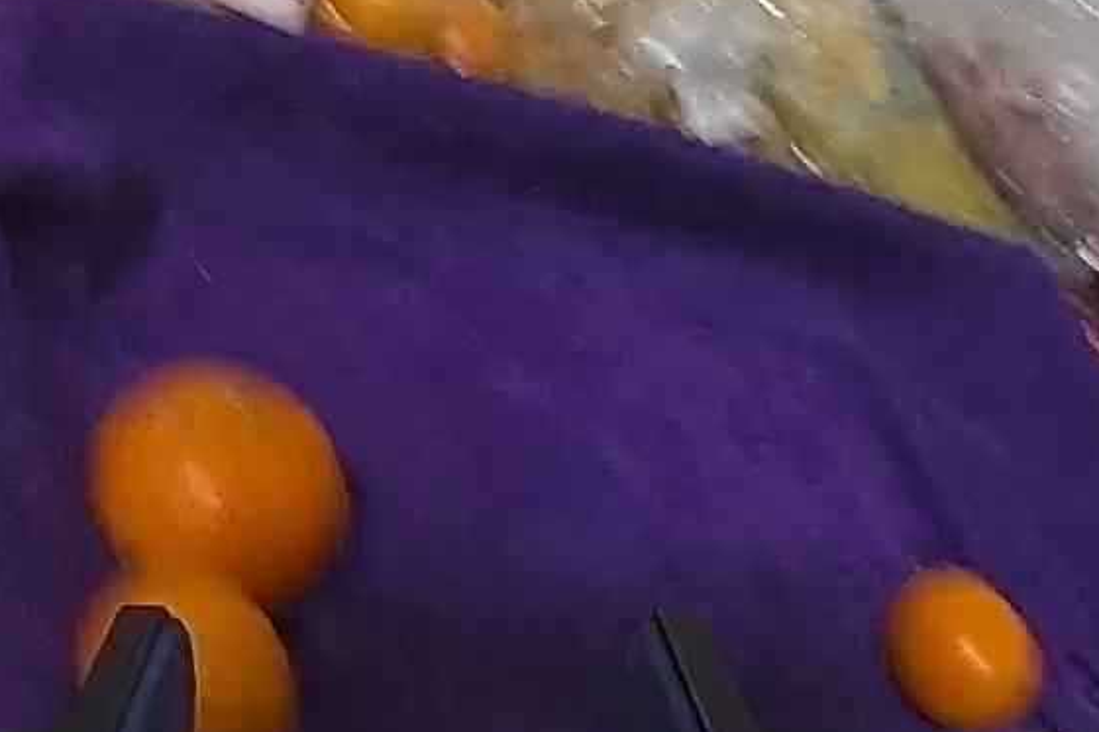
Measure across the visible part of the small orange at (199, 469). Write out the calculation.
Physical span ≈ 4.4 cm
Edge pixels: (94, 438), (346, 514)
Span in pixels = √((346 − 94)² + (514 − 438)²) = 263 px
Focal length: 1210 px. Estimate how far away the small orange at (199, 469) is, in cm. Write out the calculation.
Distance from the camera = focal length × physical span / span in pixels = 1210 × 4.4 / 263 = 20.2 cm
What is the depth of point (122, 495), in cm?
18.9
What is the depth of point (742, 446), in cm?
29.2
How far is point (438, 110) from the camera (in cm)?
29.6
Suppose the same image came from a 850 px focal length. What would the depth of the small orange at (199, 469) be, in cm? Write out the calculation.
Distance from the camera = focal length × physical span / span in pixels = 850 × 4.4 / 263 = 14.2 cm
